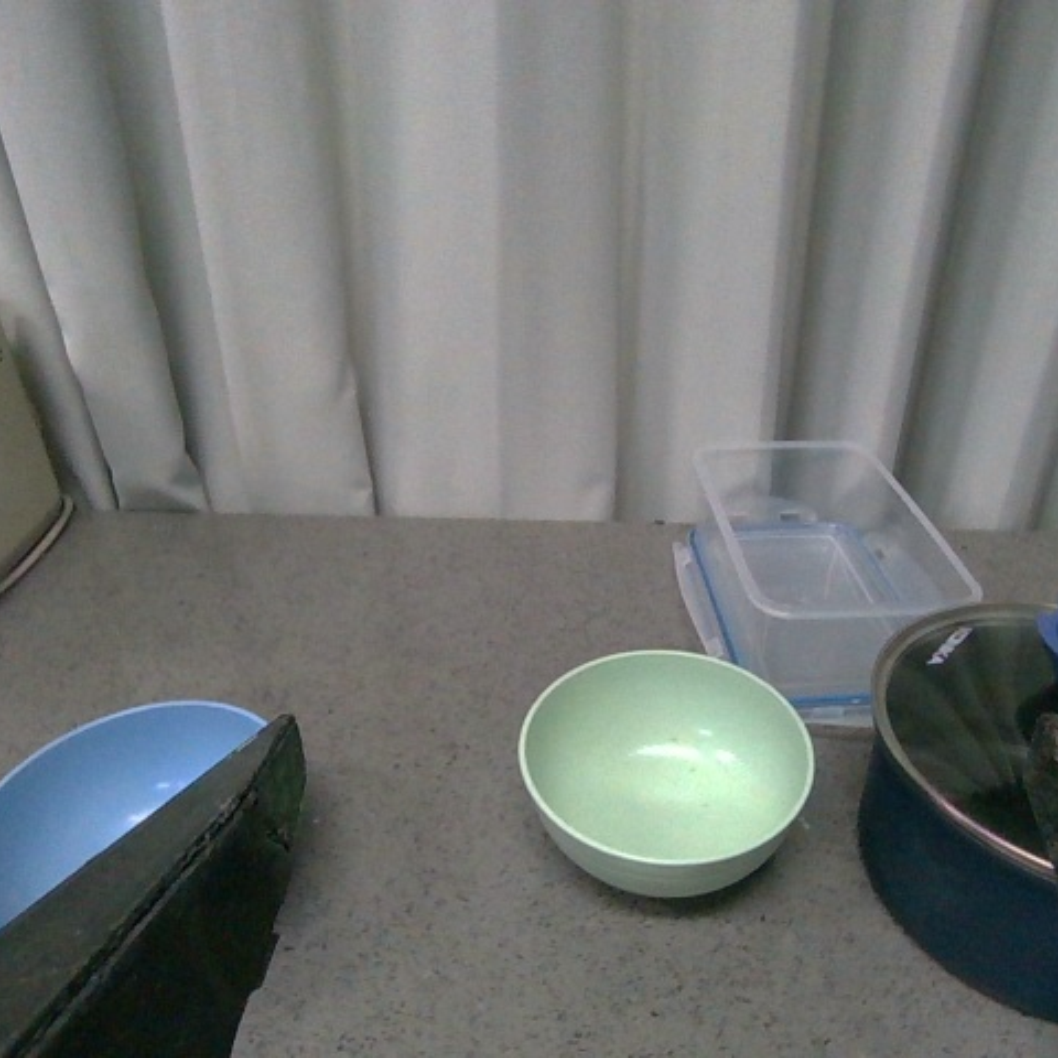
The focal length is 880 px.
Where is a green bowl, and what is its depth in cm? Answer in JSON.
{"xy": [666, 759], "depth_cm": 45.6}
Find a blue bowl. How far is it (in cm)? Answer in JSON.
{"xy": [73, 799], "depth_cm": 40.7}
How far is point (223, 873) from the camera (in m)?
0.083
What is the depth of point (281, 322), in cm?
60.7
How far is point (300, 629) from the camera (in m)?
0.581
